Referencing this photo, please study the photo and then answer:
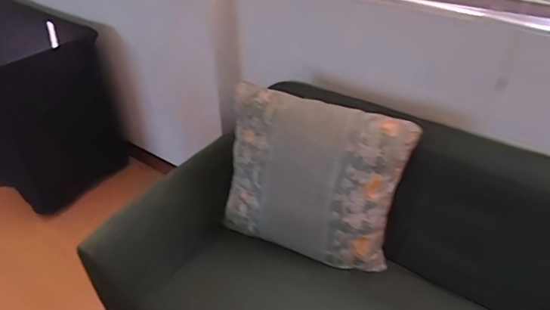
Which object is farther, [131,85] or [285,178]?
[131,85]

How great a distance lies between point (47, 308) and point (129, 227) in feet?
2.46

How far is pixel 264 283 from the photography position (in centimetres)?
113.0

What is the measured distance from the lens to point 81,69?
1.88m

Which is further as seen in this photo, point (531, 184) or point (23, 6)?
point (23, 6)

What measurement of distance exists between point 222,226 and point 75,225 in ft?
3.59

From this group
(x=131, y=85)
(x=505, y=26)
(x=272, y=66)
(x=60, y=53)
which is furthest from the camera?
(x=131, y=85)

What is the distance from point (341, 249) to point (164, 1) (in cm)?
109.2

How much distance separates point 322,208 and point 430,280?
39.4 cm

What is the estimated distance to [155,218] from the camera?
1.22 m

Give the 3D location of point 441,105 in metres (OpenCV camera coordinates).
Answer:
(0.464, -0.138, 1.228)

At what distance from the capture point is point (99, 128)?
2.06 meters

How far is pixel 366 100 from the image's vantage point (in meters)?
1.36

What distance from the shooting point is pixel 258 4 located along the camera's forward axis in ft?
4.64

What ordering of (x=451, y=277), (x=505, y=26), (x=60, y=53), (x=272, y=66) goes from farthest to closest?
1. (x=60, y=53)
2. (x=272, y=66)
3. (x=451, y=277)
4. (x=505, y=26)

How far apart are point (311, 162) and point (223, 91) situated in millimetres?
614

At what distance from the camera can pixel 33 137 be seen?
6.286ft

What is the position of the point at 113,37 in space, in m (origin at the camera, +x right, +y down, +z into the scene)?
(-0.664, -0.484, 1.815)

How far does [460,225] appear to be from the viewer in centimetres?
119.7

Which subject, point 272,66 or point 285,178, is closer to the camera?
point 285,178

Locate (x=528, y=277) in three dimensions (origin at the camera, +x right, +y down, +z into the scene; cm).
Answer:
(66.2, 31.9, 115.2)

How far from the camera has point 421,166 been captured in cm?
118.1

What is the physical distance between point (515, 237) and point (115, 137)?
5.700ft
